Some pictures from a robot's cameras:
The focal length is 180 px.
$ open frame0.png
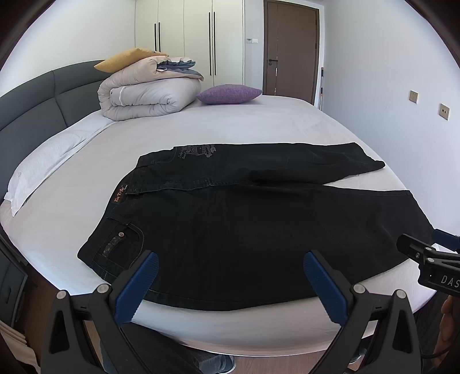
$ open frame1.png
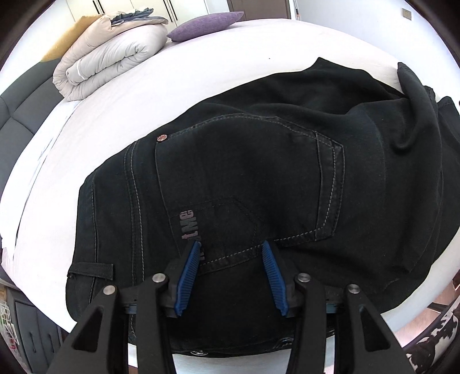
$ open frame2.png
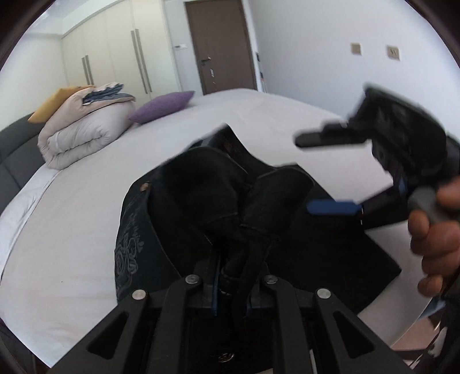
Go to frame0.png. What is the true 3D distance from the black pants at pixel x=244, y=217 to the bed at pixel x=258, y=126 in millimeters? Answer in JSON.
{"answer_mm": 516}
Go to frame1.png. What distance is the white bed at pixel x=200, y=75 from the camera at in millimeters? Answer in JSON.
{"answer_mm": 266}
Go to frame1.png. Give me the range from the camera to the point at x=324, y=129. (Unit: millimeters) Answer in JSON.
{"answer_mm": 135}
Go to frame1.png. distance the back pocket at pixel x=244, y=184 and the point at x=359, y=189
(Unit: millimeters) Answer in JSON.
{"answer_mm": 93}
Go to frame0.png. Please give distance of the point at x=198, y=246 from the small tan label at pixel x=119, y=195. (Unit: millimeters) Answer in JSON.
{"answer_mm": 228}
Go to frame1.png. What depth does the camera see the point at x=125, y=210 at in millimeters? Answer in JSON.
{"answer_mm": 149}
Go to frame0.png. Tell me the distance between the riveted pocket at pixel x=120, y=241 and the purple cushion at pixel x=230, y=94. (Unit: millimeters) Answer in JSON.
{"answer_mm": 1138}
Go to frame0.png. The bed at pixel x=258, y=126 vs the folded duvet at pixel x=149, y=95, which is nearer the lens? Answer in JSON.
{"answer": "bed"}
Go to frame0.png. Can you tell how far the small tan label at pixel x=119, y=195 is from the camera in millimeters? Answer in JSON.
{"answer_mm": 329}
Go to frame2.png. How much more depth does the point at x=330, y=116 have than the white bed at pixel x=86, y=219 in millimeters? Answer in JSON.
{"answer_mm": 191}
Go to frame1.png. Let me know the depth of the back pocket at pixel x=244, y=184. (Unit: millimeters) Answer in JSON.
{"answer_mm": 135}
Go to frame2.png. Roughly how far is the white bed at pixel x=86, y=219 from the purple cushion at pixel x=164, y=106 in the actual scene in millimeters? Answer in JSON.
{"answer_mm": 909}
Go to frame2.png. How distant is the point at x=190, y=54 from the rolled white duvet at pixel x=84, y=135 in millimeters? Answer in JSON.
{"answer_mm": 2769}
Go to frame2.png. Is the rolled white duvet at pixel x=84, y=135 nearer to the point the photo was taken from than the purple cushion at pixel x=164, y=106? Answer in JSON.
{"answer": true}
